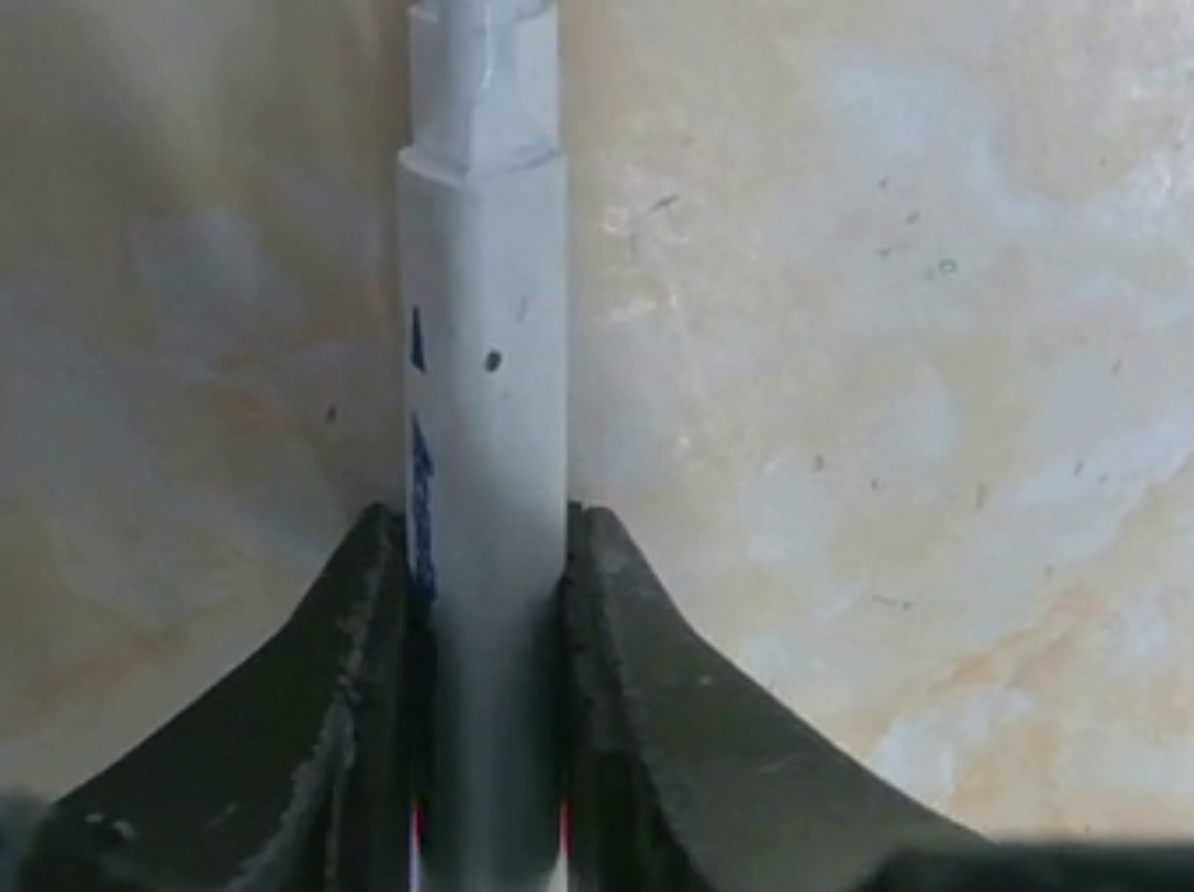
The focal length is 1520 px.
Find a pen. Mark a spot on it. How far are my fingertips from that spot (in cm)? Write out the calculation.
Where the fingertips would meet: pixel (494, 547), depth ≈ 14.9 cm
Pen: pixel (484, 194), depth ≈ 11.1 cm
Ahead = object depth - fingertip depth = 11.1 - 14.9 = -3.8 cm
Right of the fingertips ≈ -0.1 cm
Down from the fingertips ≈ -3.1 cm
Distance = √(ahead² + right² + down²) = √((-3.8)² + (-0.1)² + (-3.1)²) = 4.9 cm
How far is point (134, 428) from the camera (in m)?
0.145
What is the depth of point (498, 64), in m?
0.111
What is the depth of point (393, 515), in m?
0.140
